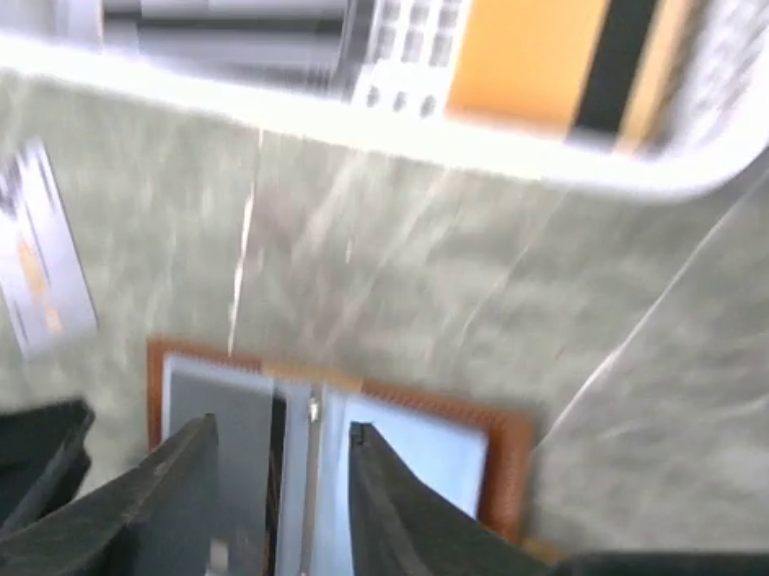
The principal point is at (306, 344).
1. I'm trying to figure out where the grey-white VIP card is compared to the tips of the gripper fingers. Can you give me x, y, z in cm? The axes follow the camera: x forward, y right, z down.
(17.4, -12.5, -7.9)
